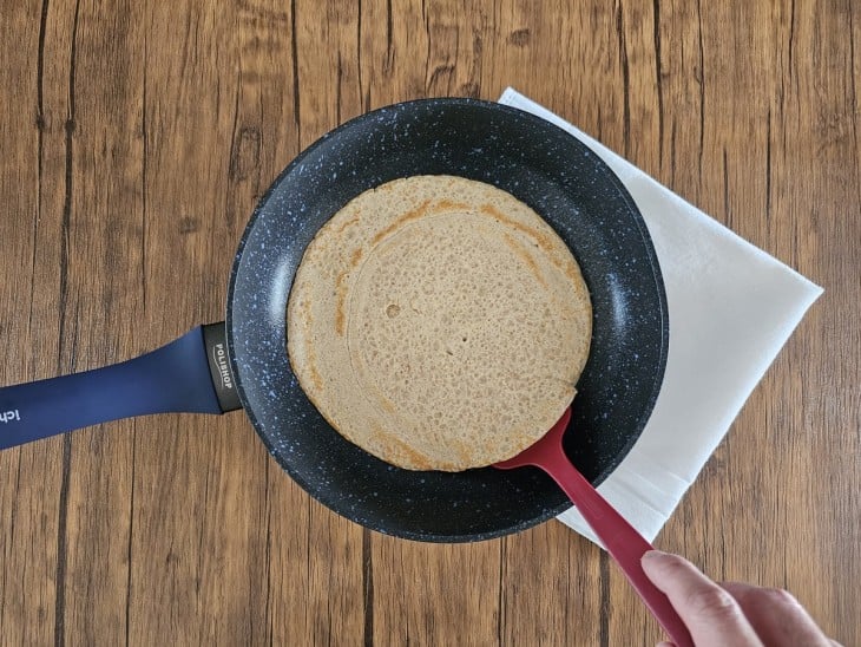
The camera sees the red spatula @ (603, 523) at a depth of 50.3 cm.
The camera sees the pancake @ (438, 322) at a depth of 58.7 cm.
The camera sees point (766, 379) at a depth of 60.4 cm.
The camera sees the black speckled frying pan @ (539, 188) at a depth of 59.4 cm.
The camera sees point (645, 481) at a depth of 58.4 cm.
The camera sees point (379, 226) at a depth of 58.9 cm.
